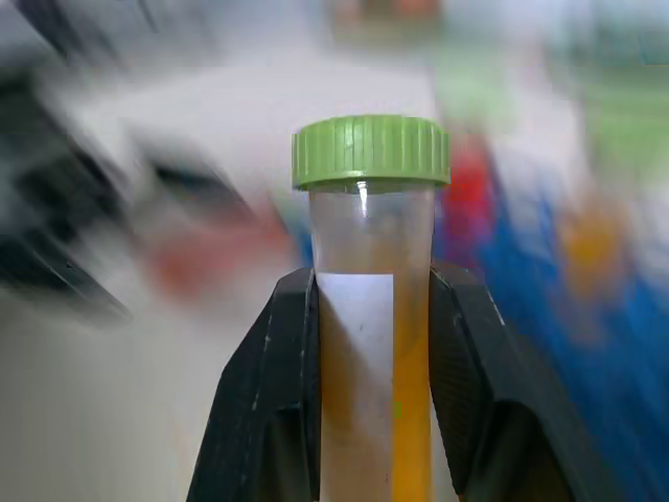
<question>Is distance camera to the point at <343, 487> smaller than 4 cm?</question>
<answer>no</answer>
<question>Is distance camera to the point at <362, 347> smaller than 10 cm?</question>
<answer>yes</answer>
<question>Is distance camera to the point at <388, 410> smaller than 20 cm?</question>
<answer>yes</answer>
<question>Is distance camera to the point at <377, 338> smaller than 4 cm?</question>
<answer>no</answer>
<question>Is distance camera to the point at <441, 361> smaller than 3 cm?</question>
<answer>no</answer>
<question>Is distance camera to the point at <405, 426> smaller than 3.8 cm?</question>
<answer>no</answer>
